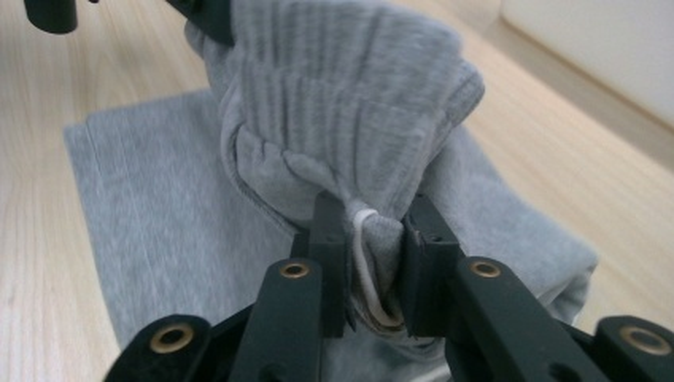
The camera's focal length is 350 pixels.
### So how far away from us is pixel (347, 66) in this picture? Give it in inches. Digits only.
3.6

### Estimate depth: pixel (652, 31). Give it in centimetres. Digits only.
21.3

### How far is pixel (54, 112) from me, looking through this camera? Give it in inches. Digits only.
8.8

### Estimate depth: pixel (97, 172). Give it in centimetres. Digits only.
19.5

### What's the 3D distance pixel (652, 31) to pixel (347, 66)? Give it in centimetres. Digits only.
23.7

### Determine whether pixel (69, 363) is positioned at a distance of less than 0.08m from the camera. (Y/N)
N.

